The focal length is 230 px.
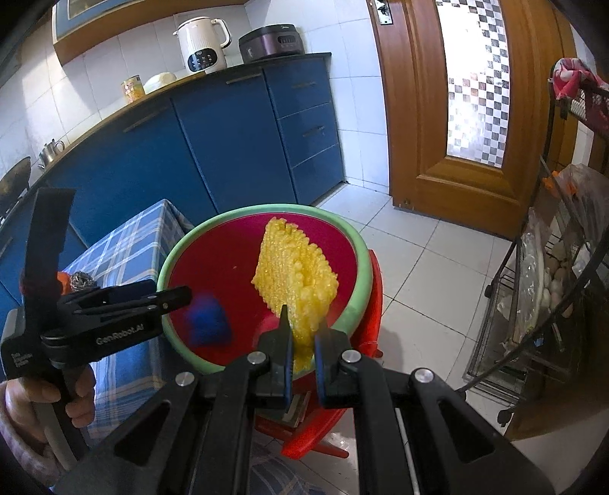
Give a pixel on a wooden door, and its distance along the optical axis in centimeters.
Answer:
(457, 114), 61.9 centimeters

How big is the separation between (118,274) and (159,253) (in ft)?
0.253

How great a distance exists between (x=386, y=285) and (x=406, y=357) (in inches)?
11.16

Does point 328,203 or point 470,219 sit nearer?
point 470,219

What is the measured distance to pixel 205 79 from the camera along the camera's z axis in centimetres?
56.7

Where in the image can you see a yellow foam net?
[295,274]

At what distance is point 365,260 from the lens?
0.742ft

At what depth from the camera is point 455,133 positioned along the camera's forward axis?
0.676 meters

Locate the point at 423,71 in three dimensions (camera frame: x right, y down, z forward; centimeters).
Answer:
(43.3, -65.1, 56.8)

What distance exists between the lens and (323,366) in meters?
0.075

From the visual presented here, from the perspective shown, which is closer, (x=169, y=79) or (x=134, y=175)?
(x=134, y=175)

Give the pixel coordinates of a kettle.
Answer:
(204, 40)

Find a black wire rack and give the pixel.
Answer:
(552, 286)

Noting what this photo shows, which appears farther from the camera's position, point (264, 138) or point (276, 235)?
point (264, 138)

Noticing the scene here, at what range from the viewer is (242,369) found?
7.0cm

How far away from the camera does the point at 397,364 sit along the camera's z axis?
1.953 ft

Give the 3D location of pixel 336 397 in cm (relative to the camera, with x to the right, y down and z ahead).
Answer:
(1.1, 4.6, 6.4)

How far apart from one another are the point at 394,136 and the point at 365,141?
10.79 inches

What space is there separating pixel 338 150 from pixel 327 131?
0.142 metres

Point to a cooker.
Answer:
(272, 42)

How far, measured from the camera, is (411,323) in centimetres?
68.1

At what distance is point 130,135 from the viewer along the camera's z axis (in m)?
0.484
